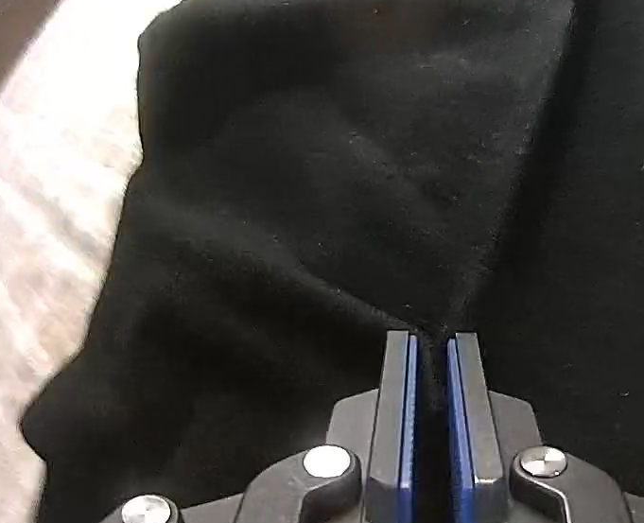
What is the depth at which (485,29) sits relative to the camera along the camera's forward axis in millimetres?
159

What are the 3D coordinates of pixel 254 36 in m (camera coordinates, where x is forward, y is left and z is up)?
(0.195, 0.025, 0.077)

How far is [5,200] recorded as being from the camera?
0.304 m

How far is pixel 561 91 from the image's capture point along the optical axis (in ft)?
0.456

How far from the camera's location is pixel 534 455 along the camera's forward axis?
0.082 meters

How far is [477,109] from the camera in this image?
150 mm

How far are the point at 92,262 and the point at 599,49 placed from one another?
20.1 centimetres

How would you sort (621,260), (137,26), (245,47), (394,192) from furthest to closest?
(137,26), (245,47), (394,192), (621,260)

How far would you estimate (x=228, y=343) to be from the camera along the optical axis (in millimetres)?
168

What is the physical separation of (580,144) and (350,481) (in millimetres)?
99

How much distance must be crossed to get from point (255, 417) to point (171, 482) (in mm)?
35

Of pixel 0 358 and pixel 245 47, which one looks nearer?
pixel 245 47

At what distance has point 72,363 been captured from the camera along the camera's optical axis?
0.668 feet

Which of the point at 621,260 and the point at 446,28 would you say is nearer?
the point at 621,260

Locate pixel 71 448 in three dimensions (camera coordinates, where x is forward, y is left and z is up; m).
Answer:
(0.183, 0.087, -0.065)

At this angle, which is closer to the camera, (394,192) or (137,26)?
(394,192)

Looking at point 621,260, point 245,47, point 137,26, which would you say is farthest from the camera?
point 137,26

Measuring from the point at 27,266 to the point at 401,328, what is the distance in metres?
0.201

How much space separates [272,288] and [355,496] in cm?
8.6

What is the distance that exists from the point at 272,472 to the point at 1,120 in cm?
37.2

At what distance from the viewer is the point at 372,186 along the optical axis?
15.9cm

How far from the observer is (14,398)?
0.743 feet

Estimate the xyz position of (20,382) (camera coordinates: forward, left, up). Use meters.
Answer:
(0.227, 0.131, -0.054)
